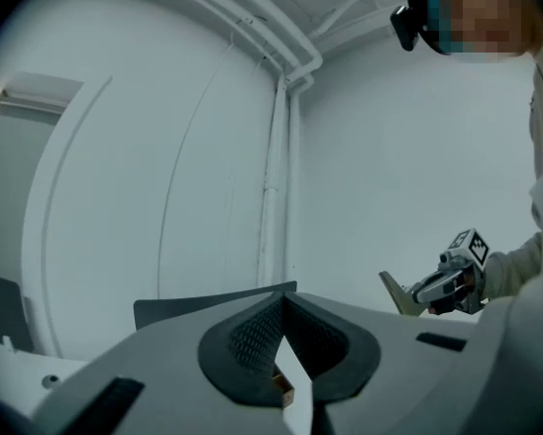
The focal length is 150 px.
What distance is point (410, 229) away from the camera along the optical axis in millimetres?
673

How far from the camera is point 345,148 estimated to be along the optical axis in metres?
1.010

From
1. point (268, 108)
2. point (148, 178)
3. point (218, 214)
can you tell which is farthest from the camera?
point (268, 108)

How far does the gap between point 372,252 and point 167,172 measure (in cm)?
113.2

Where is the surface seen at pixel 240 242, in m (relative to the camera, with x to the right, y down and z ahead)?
(-0.168, 0.132, 0.789)

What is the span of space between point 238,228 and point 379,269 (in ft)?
2.765

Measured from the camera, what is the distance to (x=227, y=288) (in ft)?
2.302

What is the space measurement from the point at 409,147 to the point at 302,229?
0.980 meters

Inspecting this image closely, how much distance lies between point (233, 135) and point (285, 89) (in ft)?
2.889

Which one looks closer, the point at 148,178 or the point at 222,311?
the point at 222,311

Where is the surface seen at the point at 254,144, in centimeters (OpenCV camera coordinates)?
(-11.6, -47.6, 92.1)

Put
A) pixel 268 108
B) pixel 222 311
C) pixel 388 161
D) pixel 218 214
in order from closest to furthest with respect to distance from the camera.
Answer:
pixel 222 311
pixel 218 214
pixel 388 161
pixel 268 108

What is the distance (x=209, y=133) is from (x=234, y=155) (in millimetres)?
178

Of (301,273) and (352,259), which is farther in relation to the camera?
(301,273)

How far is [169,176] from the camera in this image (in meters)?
0.568

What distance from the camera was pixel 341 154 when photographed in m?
1.018

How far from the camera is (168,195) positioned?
563mm

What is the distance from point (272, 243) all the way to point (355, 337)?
78.5 cm

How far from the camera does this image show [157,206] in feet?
1.725

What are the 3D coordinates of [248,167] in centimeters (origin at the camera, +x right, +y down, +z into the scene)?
(-14.1, -29.7, 87.4)

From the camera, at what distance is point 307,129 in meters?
1.235

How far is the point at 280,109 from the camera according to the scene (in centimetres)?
108.1

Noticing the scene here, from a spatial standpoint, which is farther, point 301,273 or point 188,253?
point 301,273
